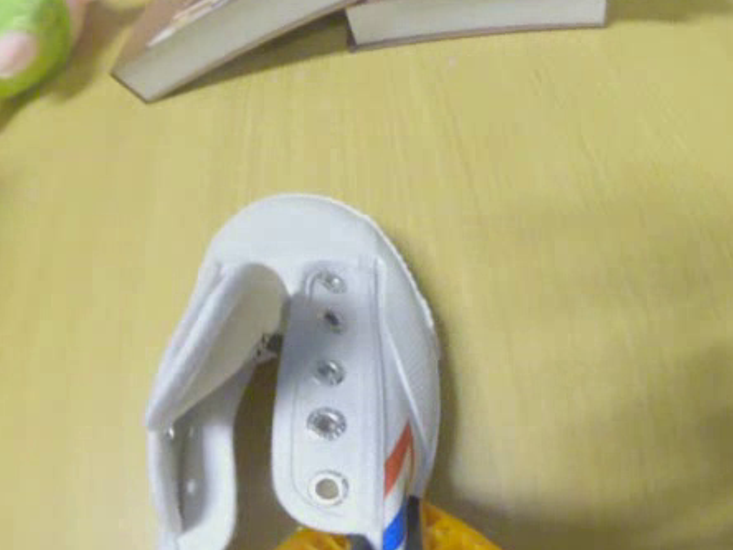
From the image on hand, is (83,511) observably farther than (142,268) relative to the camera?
No

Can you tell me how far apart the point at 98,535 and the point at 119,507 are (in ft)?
0.074

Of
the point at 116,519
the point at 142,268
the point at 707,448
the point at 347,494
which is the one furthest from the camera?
the point at 142,268

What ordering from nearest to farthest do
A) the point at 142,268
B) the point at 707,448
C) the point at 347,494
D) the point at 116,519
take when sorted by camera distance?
the point at 347,494 → the point at 707,448 → the point at 116,519 → the point at 142,268

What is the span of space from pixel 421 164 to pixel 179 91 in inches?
7.23

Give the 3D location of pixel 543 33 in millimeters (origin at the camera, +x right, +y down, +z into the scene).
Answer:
(104, -169, 285)

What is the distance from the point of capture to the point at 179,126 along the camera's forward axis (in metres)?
0.313

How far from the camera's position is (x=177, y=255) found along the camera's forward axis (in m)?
0.269

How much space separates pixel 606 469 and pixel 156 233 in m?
0.254

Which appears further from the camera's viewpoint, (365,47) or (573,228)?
(365,47)

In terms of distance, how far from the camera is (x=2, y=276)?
29.5cm

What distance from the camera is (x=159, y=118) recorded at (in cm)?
32.2

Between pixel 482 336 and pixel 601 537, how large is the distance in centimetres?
10.5

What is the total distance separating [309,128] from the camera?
28.8 cm

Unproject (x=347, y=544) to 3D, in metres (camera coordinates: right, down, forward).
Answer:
(-0.006, 0.076, 0.118)

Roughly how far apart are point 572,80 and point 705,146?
84 mm

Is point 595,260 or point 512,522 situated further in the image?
point 595,260

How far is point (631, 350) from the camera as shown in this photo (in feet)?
0.650

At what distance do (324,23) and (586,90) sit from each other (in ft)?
0.581

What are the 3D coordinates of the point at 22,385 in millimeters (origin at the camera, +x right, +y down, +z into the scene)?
(-194, 67, 254)

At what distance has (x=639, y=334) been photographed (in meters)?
0.201

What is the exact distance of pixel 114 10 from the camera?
0.422m

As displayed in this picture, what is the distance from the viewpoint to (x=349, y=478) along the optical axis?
13.2 cm
